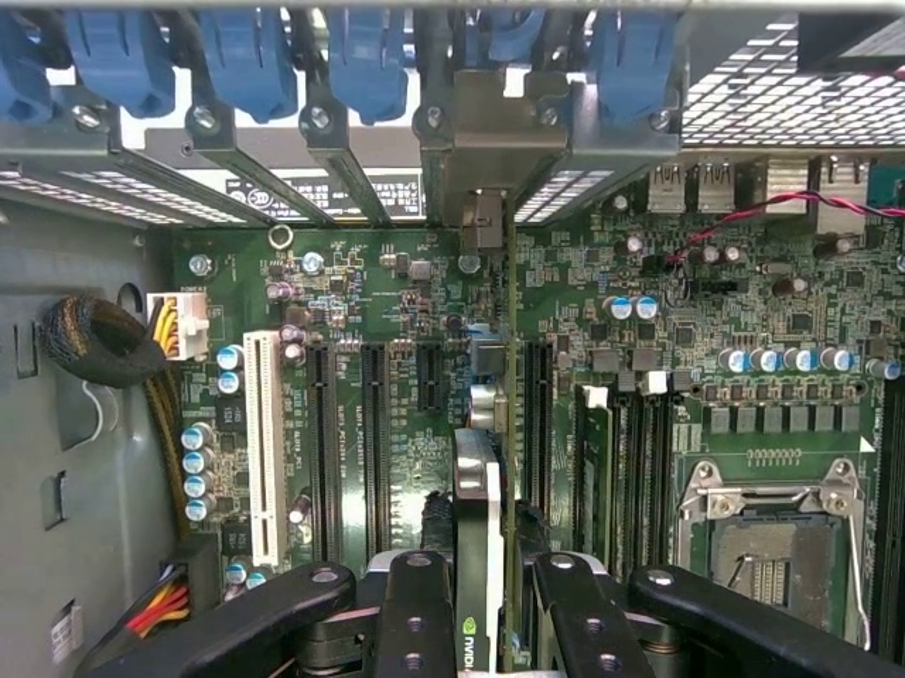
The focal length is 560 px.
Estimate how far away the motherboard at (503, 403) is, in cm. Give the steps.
Physical size ≈ 27.3 cm
Edge pixels: (184, 380), (882, 431)
Size in pixels = √((882 − 184)² + (431 − 380)²) = 700 px
Distance from the camera = focal length × physical size ÷ size in pixels = 560 × 27.3 ÷ 700 = 21.8 cm
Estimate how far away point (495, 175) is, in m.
0.12
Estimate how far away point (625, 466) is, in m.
0.22
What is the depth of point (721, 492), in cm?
21.8
